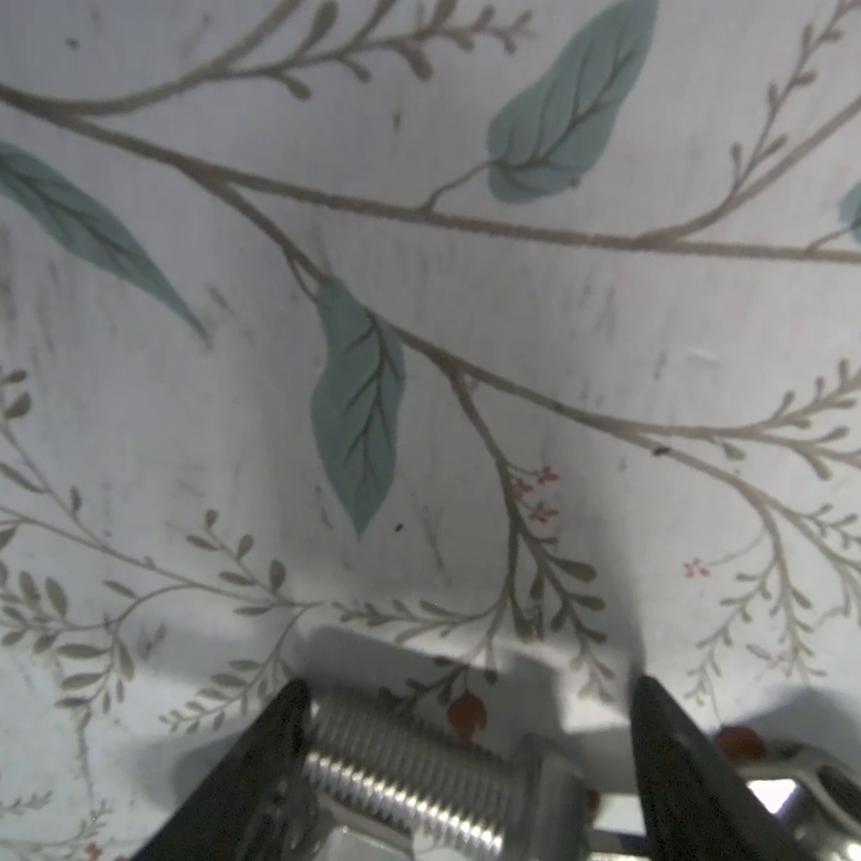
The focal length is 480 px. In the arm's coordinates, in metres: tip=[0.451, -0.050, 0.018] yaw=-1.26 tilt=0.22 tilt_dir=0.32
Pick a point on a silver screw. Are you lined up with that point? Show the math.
Silver screw: at (415, 768)
Where the gripper would land: (466, 698)
Gap right in the image ≈ -0.010 m
Gap up in the image ≈ -0.007 m
Image right, in the arm's axes = (cos(yaw), sin(yaw)) = (cos(-1.26), sin(-1.26)) = (0.306, -0.952)
Image up, in the arm's axes = (-sin(yaw), cos(yaw)) = (0.952, 0.306)
Move = gap right · image right + gap up · image up = -0.010 · (0.306, -0.952) + (-0.007) · (0.952, 0.306) = (-0.010, 0.007) m
Goal = tip + move = (0.451, -0.050) + (-0.010, 0.007) = (0.441, -0.043) m
Length of the move = √((-0.010)² + 0.007²) = 0.012 m
Lined up (within 0.02 m)? 0.012 < 0.02, so yes
